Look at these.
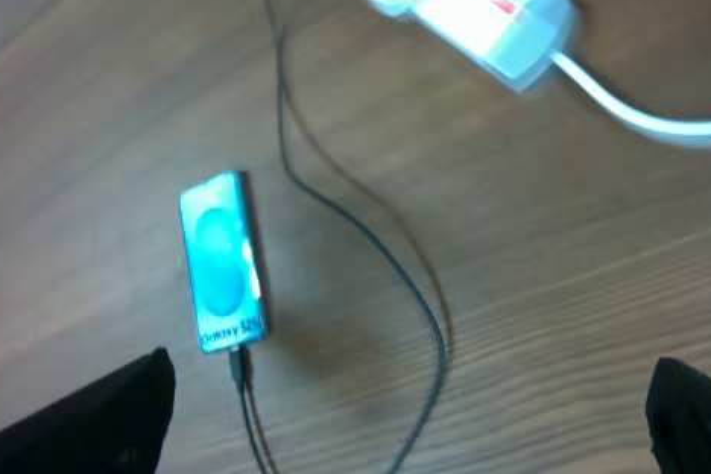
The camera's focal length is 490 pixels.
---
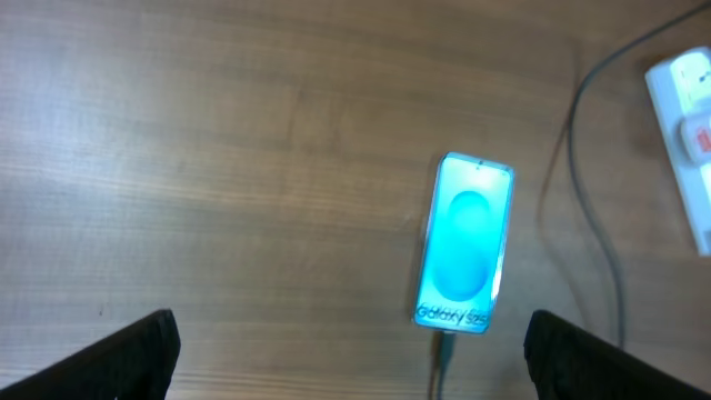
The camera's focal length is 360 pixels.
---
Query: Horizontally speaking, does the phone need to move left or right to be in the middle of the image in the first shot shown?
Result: right
